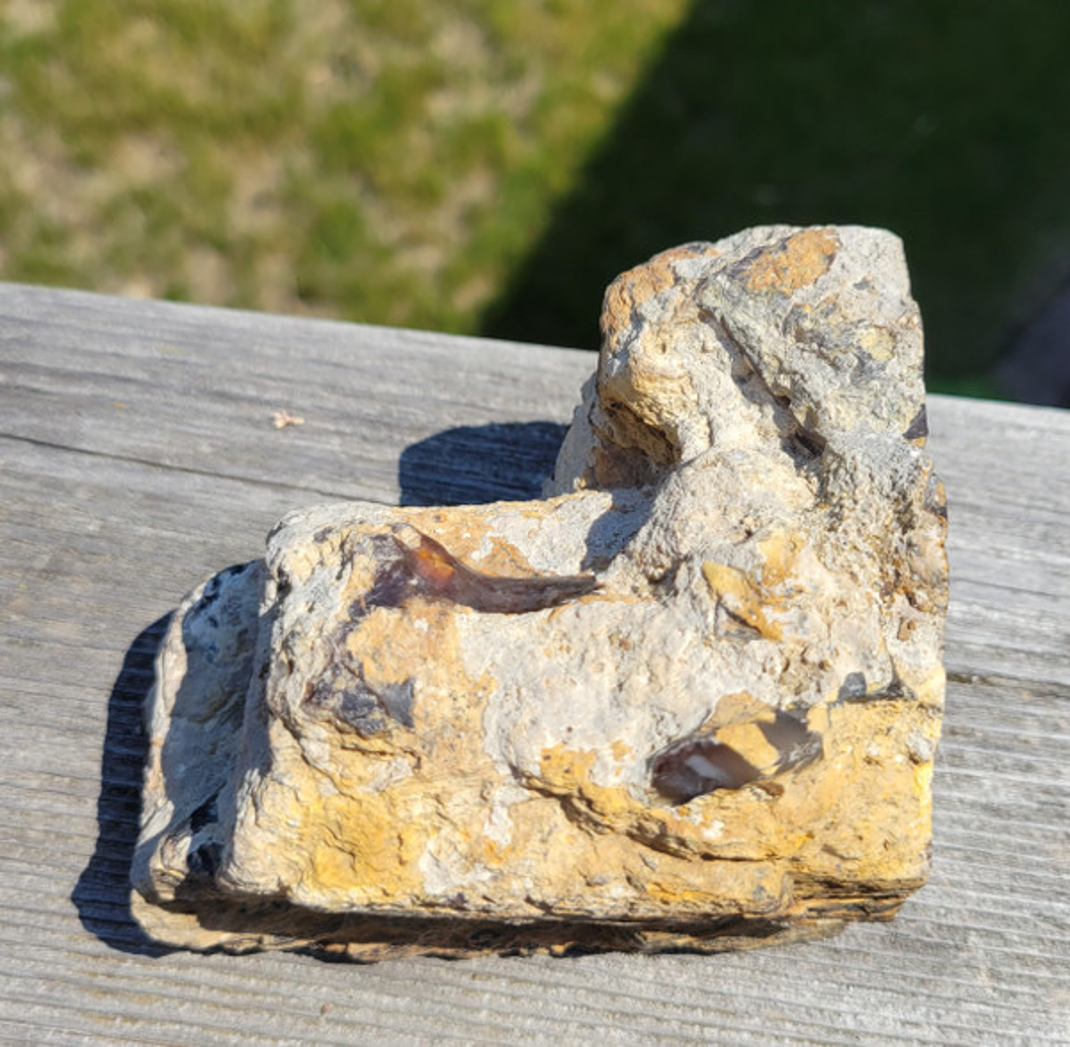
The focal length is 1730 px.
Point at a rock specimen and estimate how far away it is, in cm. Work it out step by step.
Position in the image: (591, 655)
Endpoints: (156, 933), (919, 448)
Span in pixels = sqrt((919 - 156)^2 + (933 - 448)^2) = 904 px
True span: about 11.5 cm
Depth = focal length * true span / span in pixels = 1730 * 11.5 / 904 = 22.0 cm
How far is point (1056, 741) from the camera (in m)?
0.272
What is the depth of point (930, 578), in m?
0.219
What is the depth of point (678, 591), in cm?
21.8
